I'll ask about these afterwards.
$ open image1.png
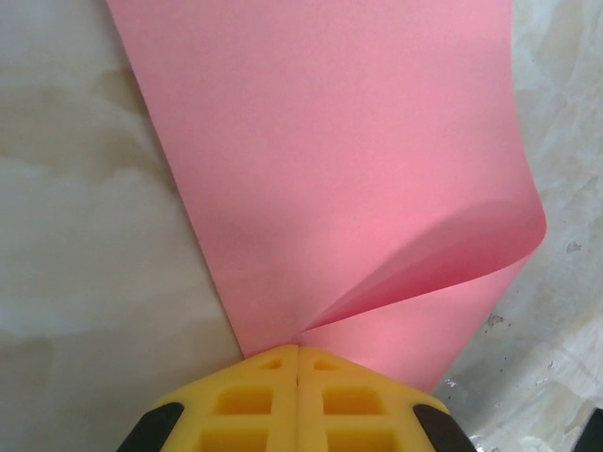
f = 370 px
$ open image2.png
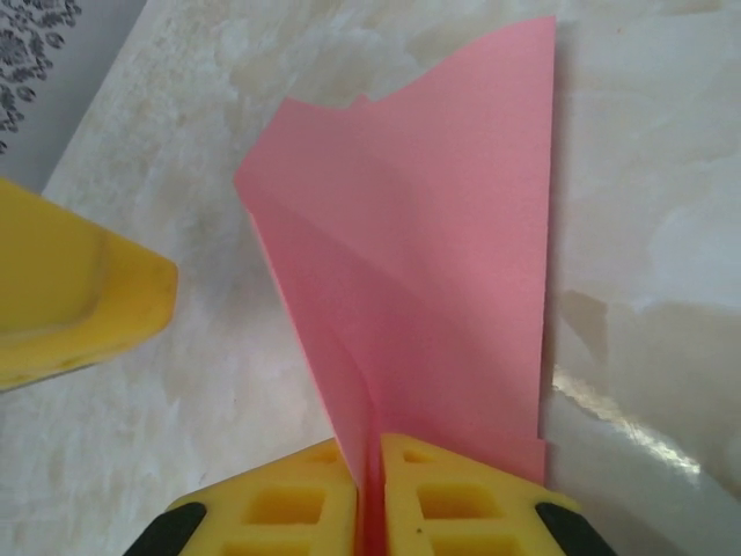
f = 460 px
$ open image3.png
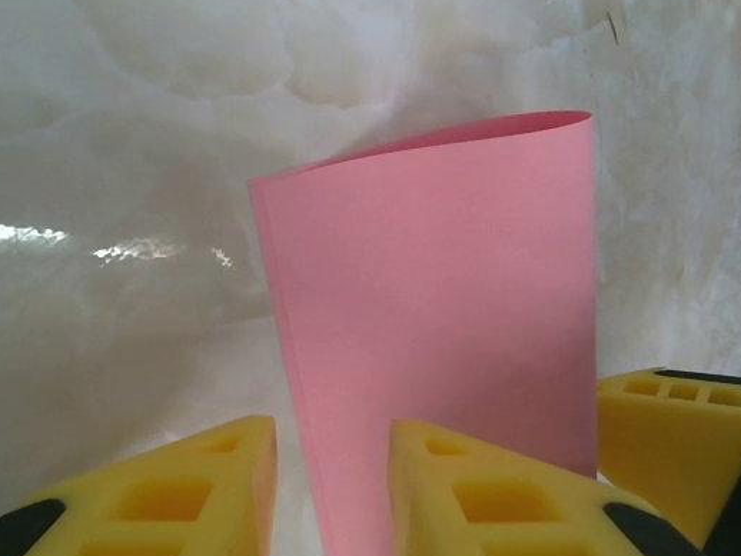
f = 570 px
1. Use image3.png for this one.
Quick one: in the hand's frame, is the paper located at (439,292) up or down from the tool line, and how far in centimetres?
Up: 0.8 centimetres.
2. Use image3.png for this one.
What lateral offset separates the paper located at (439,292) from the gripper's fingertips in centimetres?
Right: 2.3 centimetres.
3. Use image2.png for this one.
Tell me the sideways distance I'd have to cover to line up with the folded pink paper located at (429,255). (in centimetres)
Right: 1.4 centimetres.
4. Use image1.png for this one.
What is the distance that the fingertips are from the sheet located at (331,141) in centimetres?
5.5 centimetres.
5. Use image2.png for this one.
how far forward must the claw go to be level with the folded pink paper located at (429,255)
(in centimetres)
3.7 centimetres.
